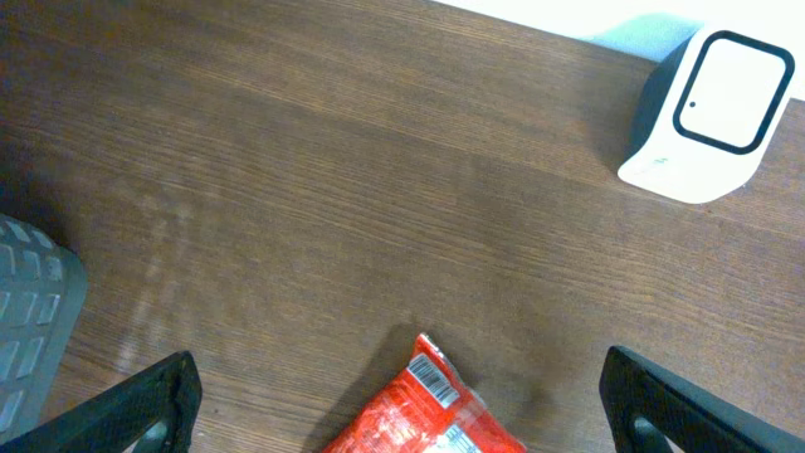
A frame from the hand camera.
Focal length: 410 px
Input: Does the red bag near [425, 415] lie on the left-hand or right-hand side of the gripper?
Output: right
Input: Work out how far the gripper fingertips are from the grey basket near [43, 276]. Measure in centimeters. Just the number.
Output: 31.7
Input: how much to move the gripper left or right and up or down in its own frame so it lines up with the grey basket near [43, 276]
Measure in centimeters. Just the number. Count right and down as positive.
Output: [-25.4, 8.4]
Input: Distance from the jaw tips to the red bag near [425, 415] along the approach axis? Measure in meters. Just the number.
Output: 0.136
